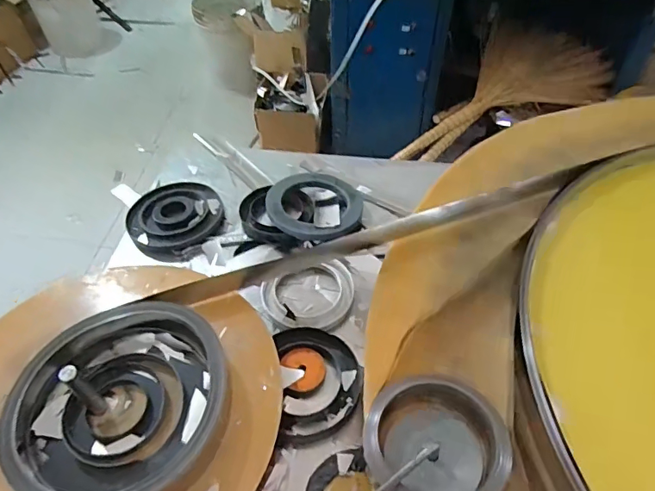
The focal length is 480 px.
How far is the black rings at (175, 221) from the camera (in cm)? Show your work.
Endpoints: (125, 220), (224, 220)
True size: about 16.6 cm
Size in pixels = 224 - 125 = 99 px
Distance = focal length * true size / size in pixels = 480 * 16.6 / 99 = 80.5 cm
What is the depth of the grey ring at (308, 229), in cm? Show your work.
Endpoints: (265, 207), (363, 207)
True size: about 15.7 cm
Size in pixels = 363 - 265 = 98 px
Distance = focal length * true size / size in pixels = 480 * 15.7 / 98 = 76.9 cm
